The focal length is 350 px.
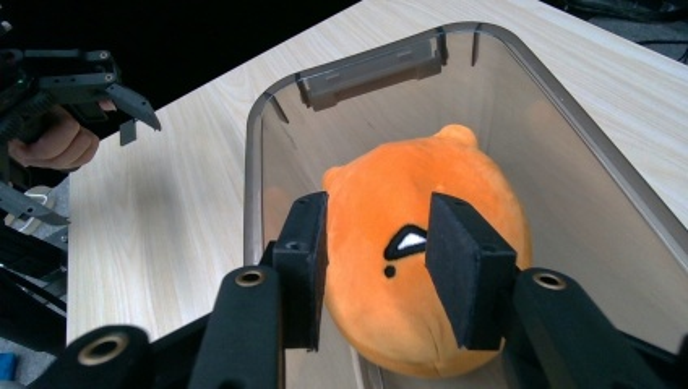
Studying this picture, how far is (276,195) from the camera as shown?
19.7cm

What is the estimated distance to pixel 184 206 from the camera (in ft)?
1.211

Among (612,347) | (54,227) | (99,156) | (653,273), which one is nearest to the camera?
(612,347)

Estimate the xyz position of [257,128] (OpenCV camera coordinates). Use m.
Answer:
(-0.051, -0.040, 0.209)

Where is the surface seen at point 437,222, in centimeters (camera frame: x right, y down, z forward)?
(2.7, 0.8, 10.1)

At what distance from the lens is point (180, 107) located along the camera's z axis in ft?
1.547

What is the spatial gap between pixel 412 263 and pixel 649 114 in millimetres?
284

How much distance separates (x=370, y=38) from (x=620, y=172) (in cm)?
37.9

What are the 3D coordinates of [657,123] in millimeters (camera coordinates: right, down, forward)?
(260, -59, 289)

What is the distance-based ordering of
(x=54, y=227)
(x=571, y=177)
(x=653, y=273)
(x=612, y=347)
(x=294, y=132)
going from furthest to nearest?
(x=54, y=227) → (x=294, y=132) → (x=571, y=177) → (x=653, y=273) → (x=612, y=347)

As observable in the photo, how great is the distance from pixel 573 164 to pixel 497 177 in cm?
3.8

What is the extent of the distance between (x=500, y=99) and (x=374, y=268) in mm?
136

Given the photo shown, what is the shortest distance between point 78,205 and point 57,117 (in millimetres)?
165

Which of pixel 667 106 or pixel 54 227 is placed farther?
pixel 54 227

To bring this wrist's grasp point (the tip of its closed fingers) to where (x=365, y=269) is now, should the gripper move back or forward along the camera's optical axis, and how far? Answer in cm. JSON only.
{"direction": "forward", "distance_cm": 5.7}

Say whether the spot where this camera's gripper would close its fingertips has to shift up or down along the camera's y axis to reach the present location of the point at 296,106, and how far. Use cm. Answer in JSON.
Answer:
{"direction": "up", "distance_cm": 6.8}

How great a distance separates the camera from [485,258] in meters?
0.071

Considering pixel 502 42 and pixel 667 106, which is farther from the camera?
pixel 667 106

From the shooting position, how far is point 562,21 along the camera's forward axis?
38.5cm

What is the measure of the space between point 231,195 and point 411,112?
20.4 cm

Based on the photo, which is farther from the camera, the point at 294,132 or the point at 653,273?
the point at 294,132

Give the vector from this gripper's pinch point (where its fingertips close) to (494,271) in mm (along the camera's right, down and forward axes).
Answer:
(22, 7, -40)

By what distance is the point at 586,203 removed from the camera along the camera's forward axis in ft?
0.532

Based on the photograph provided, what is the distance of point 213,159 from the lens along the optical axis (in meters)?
0.399

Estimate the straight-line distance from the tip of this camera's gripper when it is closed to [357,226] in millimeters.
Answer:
71

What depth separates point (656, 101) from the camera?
301 mm

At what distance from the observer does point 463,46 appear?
0.718 ft
